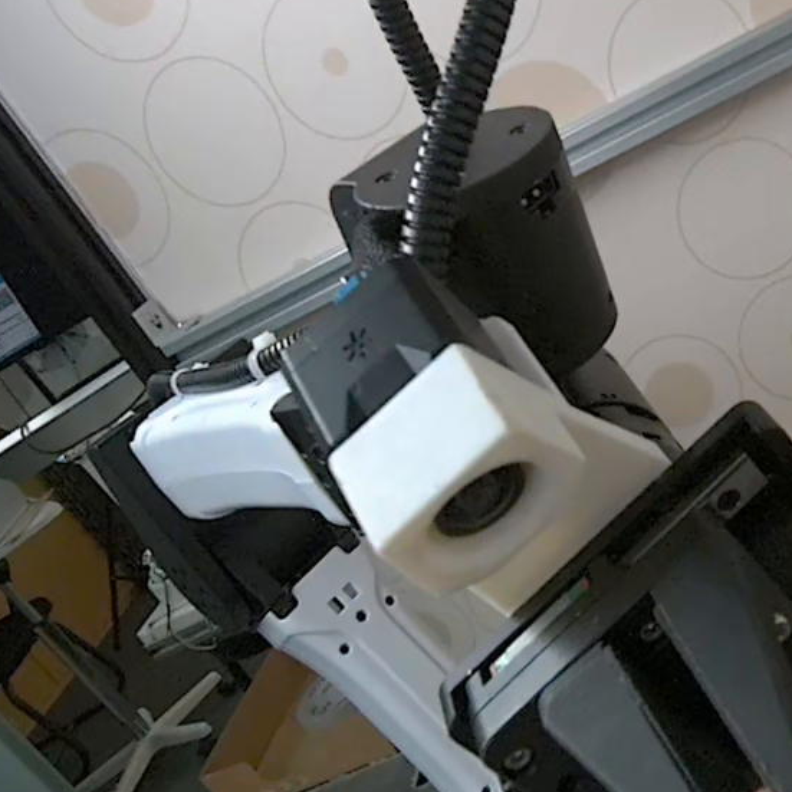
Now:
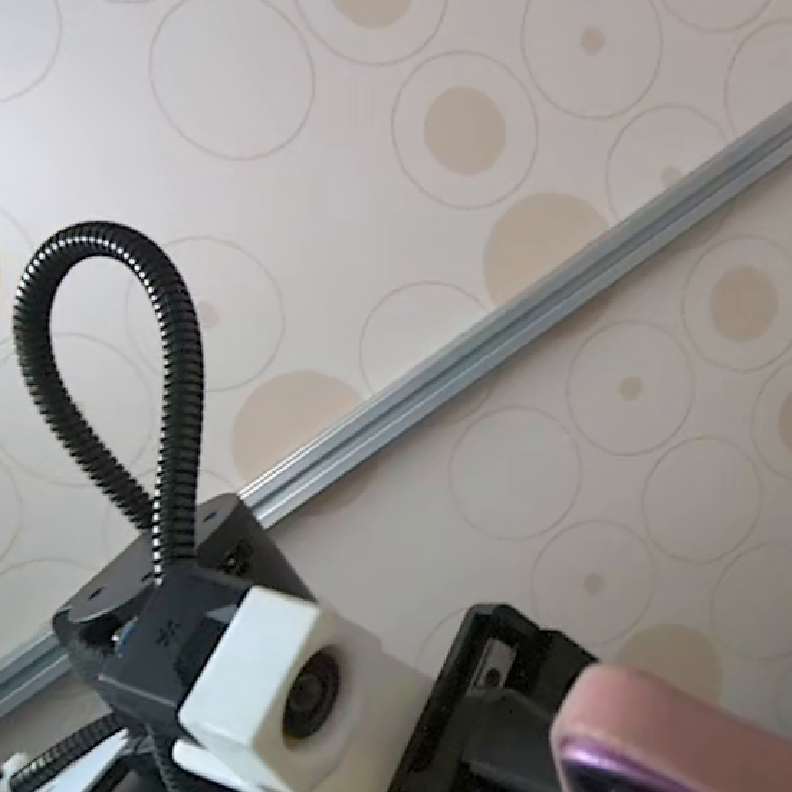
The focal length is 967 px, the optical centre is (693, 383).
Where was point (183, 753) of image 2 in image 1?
moved
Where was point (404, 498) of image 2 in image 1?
[631, 211]
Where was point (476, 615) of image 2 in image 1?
moved
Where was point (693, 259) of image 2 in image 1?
out of view
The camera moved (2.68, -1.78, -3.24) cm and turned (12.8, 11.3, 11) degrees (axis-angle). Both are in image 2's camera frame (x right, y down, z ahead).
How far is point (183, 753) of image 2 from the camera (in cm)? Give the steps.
Match in image 1: it moved, so can't triangulate
Depth ≈ 21.3 cm
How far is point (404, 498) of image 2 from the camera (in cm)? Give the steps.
Match in image 1: (631, 211)
Lens distortion: small, but non-square pixels can throw off triangulation
Depth ≈ 75.9 cm
